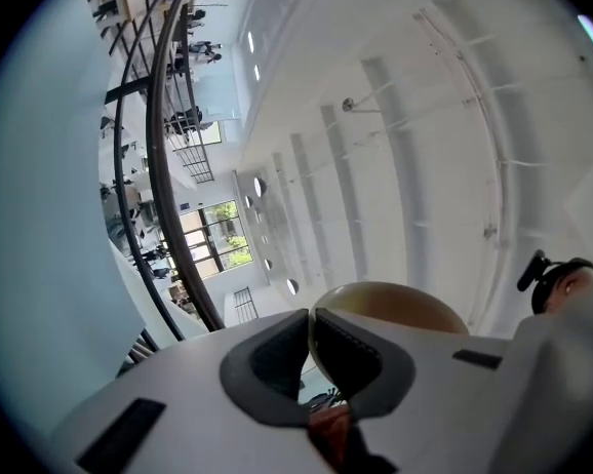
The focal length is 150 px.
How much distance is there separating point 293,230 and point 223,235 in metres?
3.656

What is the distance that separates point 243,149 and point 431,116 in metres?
5.051

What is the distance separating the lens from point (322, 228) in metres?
4.479

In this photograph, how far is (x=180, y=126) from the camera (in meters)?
2.574

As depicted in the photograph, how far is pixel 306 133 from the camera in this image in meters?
3.725

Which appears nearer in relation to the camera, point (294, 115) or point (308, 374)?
point (294, 115)

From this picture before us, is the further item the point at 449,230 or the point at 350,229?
the point at 350,229

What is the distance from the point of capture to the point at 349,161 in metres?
2.938

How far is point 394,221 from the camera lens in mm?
2392

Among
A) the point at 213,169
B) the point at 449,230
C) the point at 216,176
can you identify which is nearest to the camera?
the point at 449,230

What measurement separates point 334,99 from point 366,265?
12.525 ft

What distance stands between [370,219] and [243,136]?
4.160 m

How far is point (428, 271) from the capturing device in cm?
201.4

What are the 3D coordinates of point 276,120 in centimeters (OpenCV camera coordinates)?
(-53.1, -289.3, 329.3)

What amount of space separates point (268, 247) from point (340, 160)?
5134 millimetres

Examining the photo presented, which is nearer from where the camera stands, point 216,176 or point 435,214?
point 435,214

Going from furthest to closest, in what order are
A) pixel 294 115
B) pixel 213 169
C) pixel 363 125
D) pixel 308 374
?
pixel 213 169 > pixel 308 374 > pixel 294 115 > pixel 363 125

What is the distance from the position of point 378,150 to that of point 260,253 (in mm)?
6216

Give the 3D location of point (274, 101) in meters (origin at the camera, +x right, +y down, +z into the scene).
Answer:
(-0.489, -2.773, 2.535)

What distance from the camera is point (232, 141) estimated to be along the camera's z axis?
4.692 meters

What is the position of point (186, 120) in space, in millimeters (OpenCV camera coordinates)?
(-2388, -2456, 2440)

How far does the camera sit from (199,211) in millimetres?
6676

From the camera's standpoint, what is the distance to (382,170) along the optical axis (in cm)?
230.3
